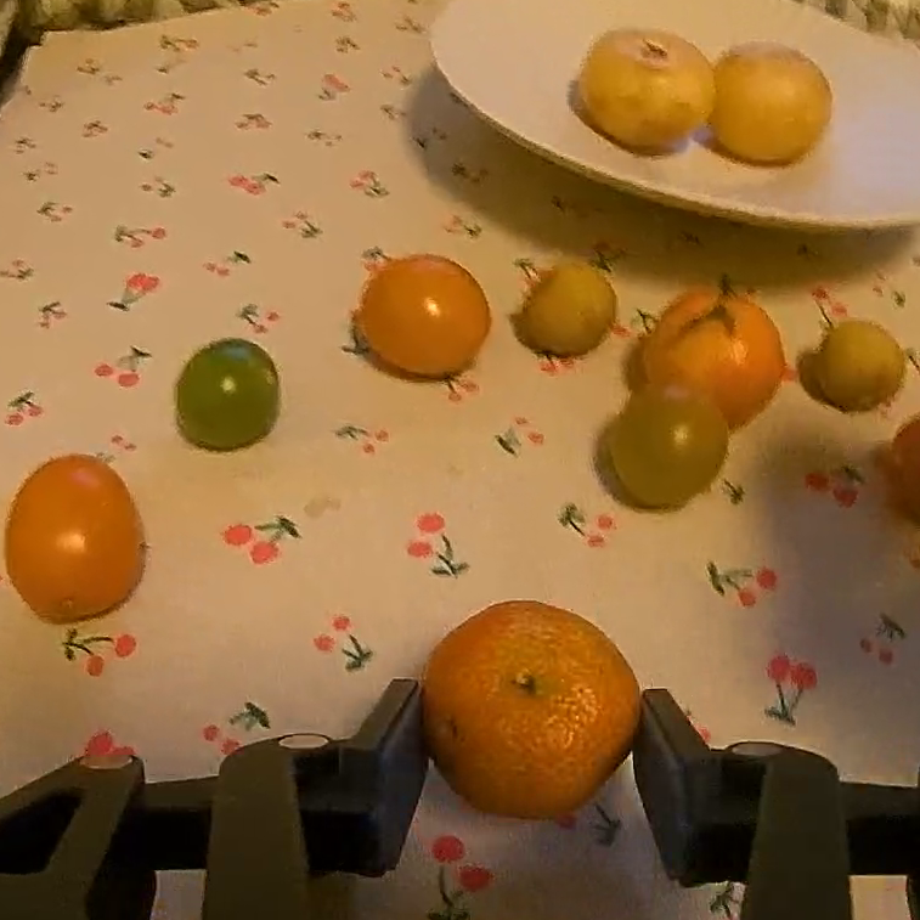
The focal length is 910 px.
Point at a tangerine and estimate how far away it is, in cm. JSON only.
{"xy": [531, 699], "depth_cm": 13.3}
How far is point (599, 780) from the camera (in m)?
0.14
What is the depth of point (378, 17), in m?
0.38
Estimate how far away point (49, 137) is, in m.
0.31
